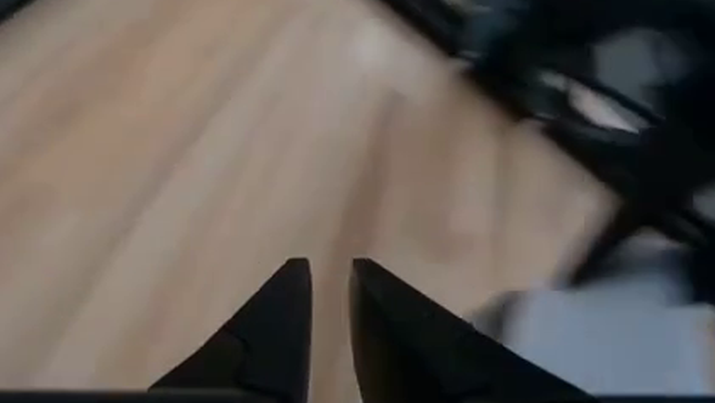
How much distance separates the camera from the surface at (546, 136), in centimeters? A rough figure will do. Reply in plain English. Roughly 64 centimetres from the viewpoint.
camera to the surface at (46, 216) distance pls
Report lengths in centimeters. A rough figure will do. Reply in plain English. About 26 centimetres from the camera.
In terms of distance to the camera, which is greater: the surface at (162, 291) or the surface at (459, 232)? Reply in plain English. the surface at (459, 232)
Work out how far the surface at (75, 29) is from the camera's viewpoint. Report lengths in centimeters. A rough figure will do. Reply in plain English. Estimated at 32 centimetres.
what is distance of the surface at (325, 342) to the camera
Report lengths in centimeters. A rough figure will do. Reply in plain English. I'd say 33 centimetres.
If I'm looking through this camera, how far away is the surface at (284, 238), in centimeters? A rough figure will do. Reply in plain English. Roughly 34 centimetres from the viewpoint.
